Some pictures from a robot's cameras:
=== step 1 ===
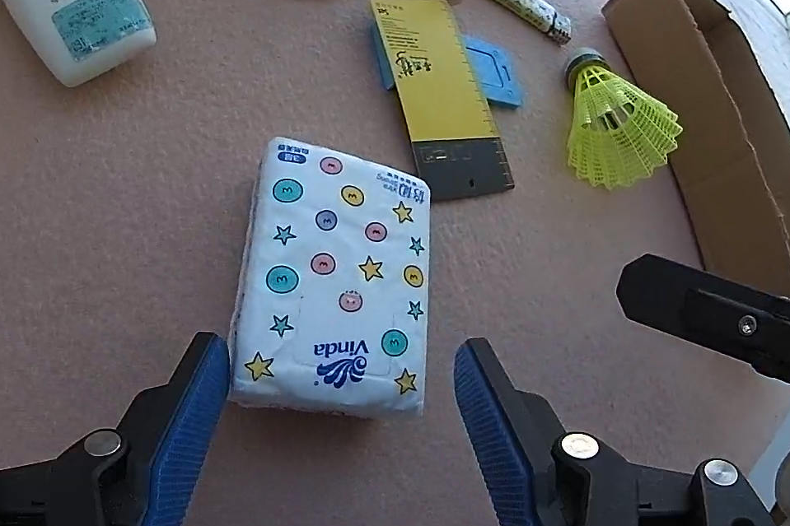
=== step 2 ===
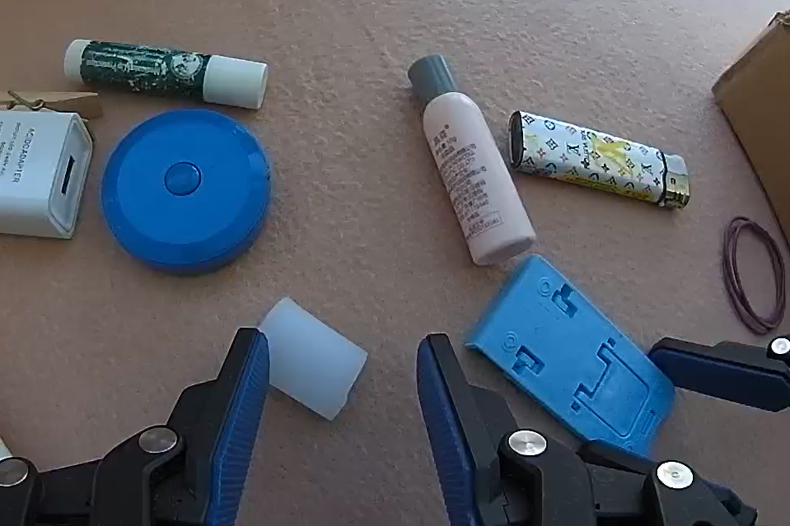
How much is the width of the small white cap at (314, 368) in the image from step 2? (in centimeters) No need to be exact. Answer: 2 centimeters
